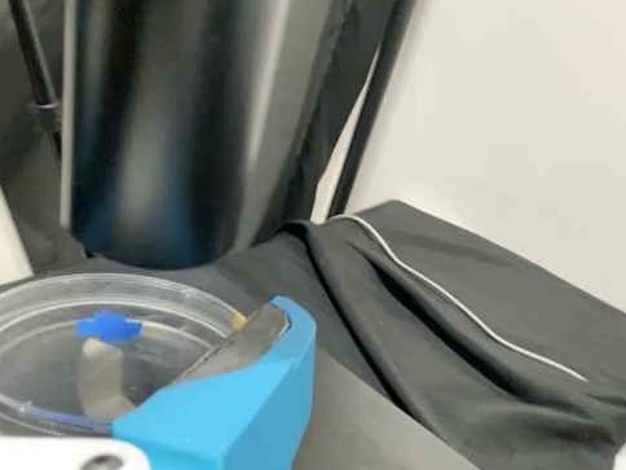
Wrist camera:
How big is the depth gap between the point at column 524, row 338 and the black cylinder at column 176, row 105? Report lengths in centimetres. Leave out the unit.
53.3

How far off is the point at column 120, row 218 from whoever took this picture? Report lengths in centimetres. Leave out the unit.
12.2

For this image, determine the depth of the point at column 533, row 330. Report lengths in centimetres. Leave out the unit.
66.5

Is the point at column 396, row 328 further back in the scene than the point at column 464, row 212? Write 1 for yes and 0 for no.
0

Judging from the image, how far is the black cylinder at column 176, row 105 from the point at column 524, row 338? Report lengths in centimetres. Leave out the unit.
61.1

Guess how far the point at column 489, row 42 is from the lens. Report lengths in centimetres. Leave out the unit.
81.7

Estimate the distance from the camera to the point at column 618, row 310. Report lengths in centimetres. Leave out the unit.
76.6

